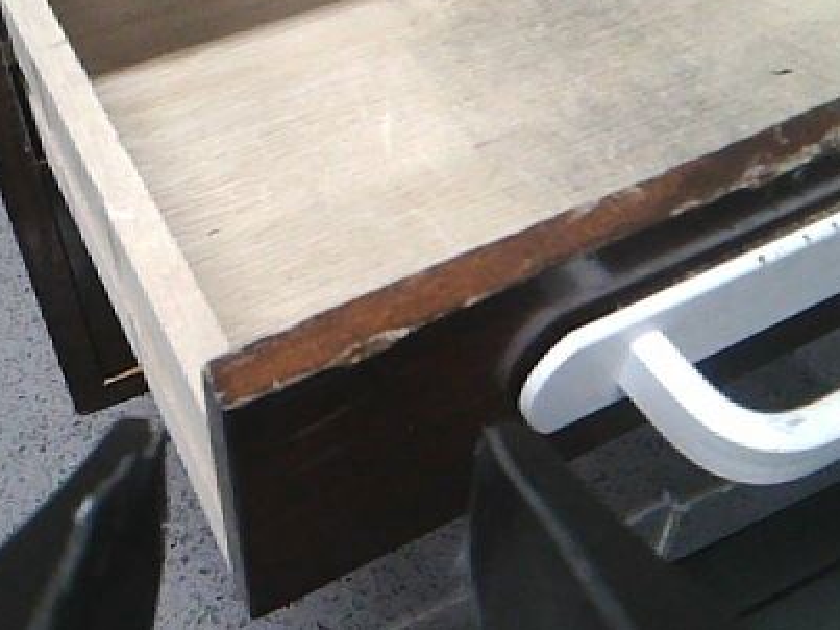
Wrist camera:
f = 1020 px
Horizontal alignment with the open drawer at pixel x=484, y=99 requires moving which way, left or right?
right
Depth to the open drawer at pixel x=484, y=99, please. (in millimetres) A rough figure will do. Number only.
313
